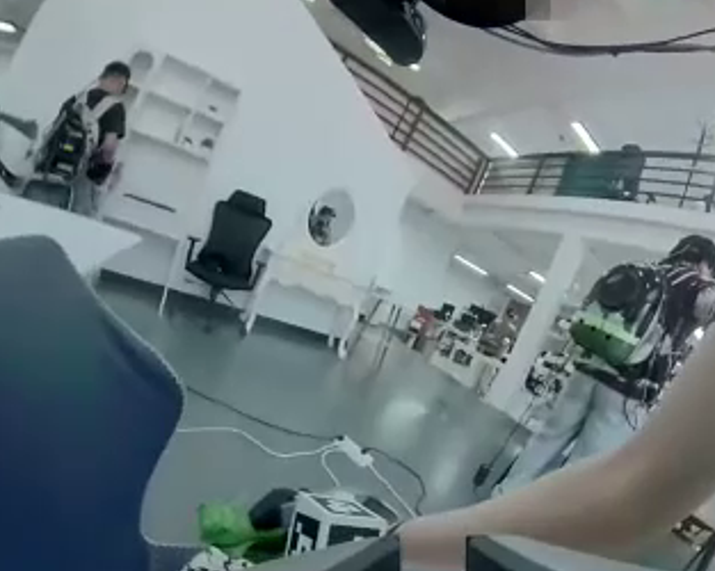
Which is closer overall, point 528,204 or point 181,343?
point 181,343

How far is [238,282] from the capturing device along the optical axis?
244.0 centimetres

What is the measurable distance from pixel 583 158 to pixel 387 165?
217.6 centimetres

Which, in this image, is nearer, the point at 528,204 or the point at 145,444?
the point at 145,444

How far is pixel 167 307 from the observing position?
2373 mm

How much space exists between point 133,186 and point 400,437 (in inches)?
92.63

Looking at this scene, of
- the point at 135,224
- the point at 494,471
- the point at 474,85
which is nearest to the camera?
the point at 494,471

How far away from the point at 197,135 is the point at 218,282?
3.389 ft

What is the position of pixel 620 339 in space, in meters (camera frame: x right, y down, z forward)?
(0.760, 0.122, 0.816)

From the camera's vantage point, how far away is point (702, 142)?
7.262 feet

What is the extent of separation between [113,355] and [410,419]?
6.386 ft

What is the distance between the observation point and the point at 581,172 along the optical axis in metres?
3.297

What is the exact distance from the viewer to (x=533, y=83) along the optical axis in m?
3.094

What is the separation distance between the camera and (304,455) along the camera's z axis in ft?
4.155

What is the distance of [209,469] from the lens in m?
1.005

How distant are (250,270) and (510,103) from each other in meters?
3.168

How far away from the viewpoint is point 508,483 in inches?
47.92

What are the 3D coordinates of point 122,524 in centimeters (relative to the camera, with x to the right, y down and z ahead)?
(-23.1, 20.1, 24.7)

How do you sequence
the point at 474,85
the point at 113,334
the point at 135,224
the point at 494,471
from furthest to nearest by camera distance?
the point at 474,85 > the point at 135,224 > the point at 494,471 > the point at 113,334

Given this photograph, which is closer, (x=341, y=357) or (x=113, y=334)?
(x=113, y=334)

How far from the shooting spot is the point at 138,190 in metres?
2.258

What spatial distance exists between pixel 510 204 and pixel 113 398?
163.24 inches

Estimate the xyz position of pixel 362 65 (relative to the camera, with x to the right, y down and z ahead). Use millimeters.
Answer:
(-24, -2473, 3755)
